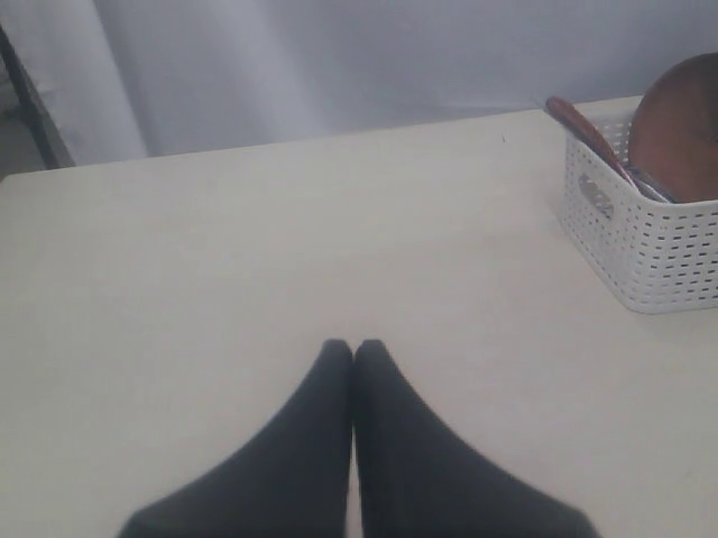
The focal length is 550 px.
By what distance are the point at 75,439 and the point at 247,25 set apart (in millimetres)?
491

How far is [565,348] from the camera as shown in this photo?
353 mm

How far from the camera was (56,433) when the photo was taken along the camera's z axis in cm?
33.0

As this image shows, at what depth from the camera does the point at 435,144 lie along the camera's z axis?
2.027 feet

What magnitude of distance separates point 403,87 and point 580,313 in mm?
419

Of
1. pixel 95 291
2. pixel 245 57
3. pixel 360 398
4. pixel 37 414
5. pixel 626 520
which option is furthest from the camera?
pixel 245 57

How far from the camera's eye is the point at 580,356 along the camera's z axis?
34.6cm

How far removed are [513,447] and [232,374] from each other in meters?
0.176

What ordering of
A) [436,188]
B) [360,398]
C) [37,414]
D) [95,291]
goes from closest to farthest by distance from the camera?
[360,398], [37,414], [95,291], [436,188]

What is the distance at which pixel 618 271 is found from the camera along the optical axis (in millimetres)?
378

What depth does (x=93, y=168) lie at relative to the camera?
634 millimetres

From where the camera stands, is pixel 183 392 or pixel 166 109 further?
pixel 166 109

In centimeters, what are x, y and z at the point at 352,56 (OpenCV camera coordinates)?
(-0.5, -22.9, 67.7)

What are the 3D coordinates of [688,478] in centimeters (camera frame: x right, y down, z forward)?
(16.4, 11.6, 27.6)

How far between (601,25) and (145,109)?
1.879 feet

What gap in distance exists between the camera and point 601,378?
332mm

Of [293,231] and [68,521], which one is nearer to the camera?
[68,521]

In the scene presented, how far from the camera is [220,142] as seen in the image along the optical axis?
721 mm

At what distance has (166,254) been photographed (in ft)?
1.565

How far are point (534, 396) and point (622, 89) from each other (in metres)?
0.558

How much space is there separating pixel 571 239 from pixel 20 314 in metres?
0.434

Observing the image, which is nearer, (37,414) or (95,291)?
(37,414)

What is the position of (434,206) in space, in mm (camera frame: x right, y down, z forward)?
(72, -34, 508)
